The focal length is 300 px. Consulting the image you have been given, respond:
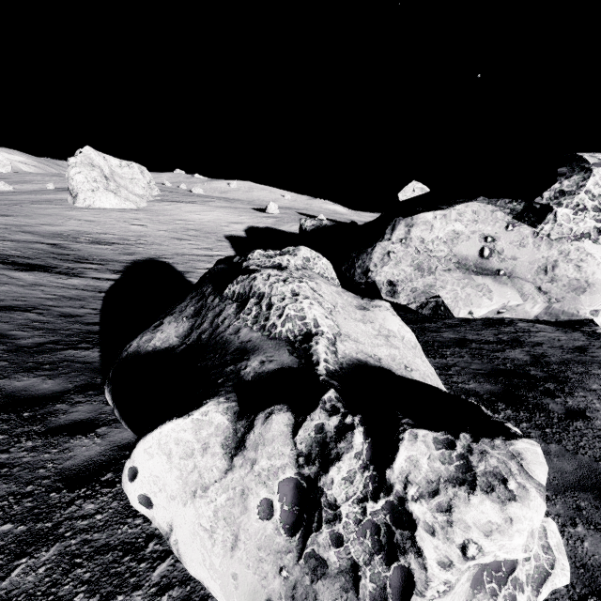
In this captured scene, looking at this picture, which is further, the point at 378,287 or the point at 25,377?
the point at 378,287

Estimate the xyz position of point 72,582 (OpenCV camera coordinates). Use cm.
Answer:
(-181, 224, 239)

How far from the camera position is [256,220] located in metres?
41.8

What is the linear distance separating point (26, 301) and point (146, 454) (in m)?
11.2

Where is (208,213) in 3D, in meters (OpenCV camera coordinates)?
(-12.90, -12.11, 41.91)

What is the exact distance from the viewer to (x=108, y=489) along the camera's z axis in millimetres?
3285

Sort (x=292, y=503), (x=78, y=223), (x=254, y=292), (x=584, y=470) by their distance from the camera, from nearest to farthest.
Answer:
1. (x=292, y=503)
2. (x=254, y=292)
3. (x=584, y=470)
4. (x=78, y=223)

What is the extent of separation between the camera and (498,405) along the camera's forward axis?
21.1 feet

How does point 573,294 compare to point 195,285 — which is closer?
point 195,285

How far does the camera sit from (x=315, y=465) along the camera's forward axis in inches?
81.7

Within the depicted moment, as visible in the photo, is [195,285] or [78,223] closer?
[195,285]

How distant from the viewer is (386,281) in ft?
46.2

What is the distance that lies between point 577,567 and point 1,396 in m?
7.70

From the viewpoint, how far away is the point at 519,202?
12.7 meters

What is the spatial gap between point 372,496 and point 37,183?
83.8m

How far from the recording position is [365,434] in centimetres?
206

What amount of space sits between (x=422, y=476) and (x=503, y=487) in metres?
0.44

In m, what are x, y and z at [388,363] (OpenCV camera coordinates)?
(1.13, 0.81, 3.86)

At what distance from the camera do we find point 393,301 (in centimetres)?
1370

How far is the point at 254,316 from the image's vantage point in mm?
3936

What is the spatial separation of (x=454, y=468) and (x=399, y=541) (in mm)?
531

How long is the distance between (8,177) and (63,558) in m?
97.6

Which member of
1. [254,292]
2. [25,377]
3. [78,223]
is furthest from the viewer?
[78,223]
